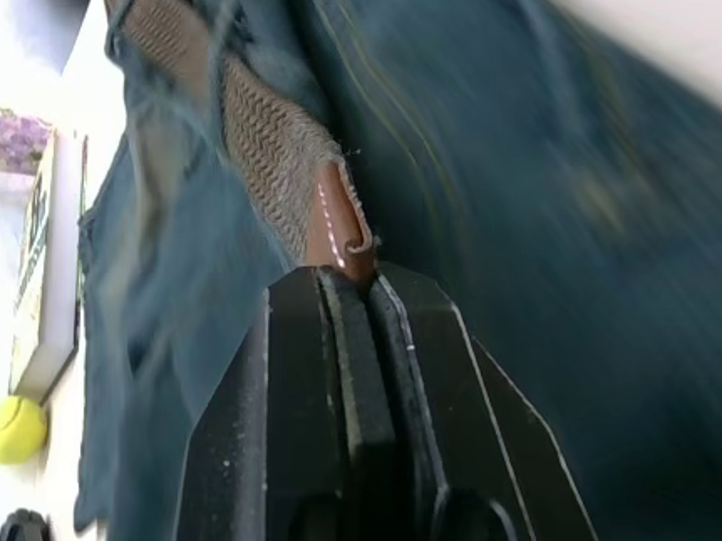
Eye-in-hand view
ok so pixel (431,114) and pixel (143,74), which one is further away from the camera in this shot Pixel (143,74).
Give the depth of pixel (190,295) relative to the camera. Around 0.268m.
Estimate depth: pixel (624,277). I'd say 0.111m.
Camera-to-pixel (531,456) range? I'd estimate 0.062m.
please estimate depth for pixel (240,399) Looks like 0.065m.
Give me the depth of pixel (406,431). 0.064m, roughly.
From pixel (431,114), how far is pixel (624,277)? My estimate is 0.059m.
